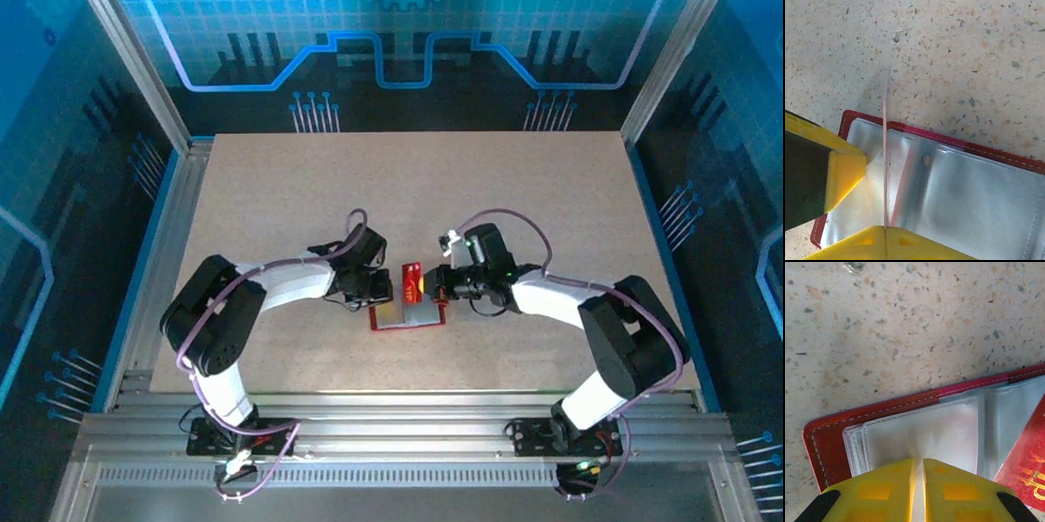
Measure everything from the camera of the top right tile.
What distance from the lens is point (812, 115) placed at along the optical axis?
23.7 cm

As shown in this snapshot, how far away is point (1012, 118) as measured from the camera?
137 millimetres

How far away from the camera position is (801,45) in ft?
0.85

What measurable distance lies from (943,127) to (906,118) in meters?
0.03

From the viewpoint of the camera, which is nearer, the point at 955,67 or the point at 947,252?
the point at 947,252

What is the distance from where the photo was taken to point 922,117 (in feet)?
0.55

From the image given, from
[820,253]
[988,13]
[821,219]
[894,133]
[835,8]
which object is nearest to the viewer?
[820,253]

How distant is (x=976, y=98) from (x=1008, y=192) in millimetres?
49

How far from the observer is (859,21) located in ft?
0.70

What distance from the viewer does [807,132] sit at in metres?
0.15

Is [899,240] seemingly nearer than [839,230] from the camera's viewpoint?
Yes

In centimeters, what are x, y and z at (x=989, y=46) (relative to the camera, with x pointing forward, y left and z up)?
(14.7, -3.7, 4.2)

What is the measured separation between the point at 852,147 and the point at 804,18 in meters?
0.17

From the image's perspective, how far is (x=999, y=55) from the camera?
0.14m

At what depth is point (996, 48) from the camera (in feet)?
0.48

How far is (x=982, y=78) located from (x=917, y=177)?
0.203 feet

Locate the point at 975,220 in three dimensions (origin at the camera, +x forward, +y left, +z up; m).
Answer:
(0.133, -0.028, -0.042)

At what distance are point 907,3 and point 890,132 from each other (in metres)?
0.09

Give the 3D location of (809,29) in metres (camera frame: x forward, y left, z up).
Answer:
(0.255, 0.099, 0.094)

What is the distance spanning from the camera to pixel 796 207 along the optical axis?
133mm

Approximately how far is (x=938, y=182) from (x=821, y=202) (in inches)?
2.39

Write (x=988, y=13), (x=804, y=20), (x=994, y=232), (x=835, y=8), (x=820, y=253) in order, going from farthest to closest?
(x=804, y=20)
(x=835, y=8)
(x=988, y=13)
(x=994, y=232)
(x=820, y=253)

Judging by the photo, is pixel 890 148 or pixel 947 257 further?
pixel 890 148
